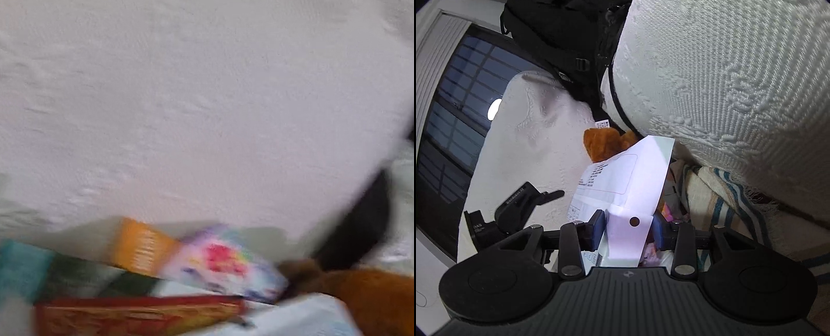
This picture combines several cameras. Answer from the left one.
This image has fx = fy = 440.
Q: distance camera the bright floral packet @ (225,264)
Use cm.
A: Somewhere near 25.2 cm.
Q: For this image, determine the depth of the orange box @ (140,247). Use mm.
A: About 252 mm from the camera.
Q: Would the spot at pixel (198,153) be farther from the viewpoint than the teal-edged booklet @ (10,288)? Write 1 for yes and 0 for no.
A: 1
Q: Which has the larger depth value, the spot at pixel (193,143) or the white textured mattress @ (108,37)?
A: My answer is the spot at pixel (193,143).
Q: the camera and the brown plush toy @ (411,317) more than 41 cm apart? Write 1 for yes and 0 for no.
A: 0
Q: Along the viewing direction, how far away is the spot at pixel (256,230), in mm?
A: It's about 296 mm away.
